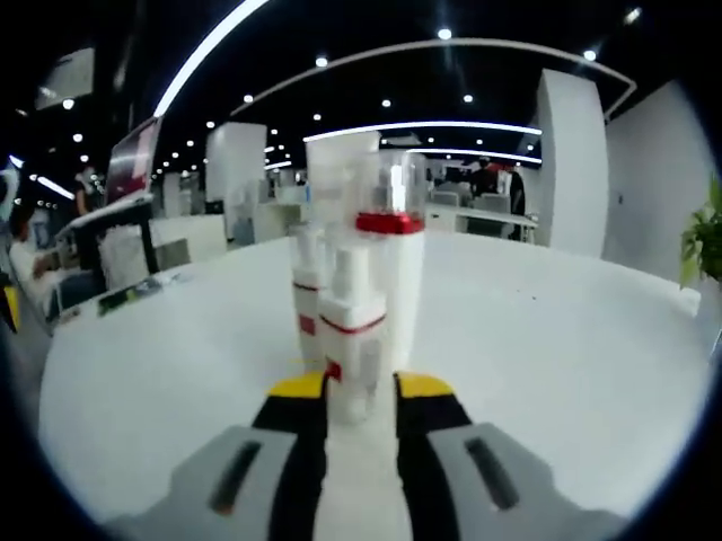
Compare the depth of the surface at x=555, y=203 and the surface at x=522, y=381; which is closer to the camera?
The surface at x=522, y=381.
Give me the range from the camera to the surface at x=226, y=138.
Around 351 cm.
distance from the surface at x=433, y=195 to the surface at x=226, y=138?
Around 395 cm.
